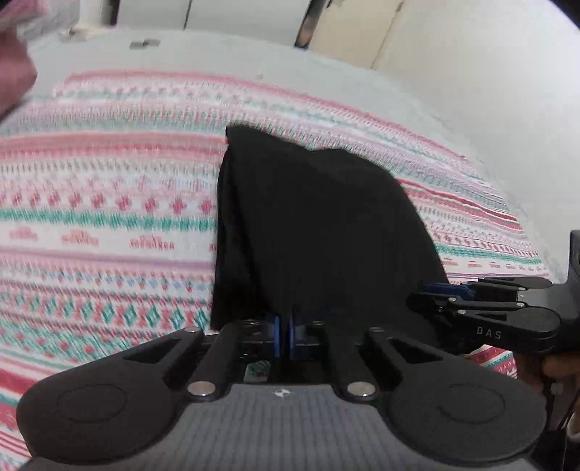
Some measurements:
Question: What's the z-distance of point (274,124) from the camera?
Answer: ~445 millimeters.

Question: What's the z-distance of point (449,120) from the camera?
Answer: ~1510 millimeters.

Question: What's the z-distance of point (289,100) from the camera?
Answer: ~547 millimeters.

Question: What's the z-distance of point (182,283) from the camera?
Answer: ~203 millimeters.

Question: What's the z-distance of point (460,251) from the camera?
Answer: ~371 millimeters.

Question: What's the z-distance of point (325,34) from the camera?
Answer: ~1863 millimeters.

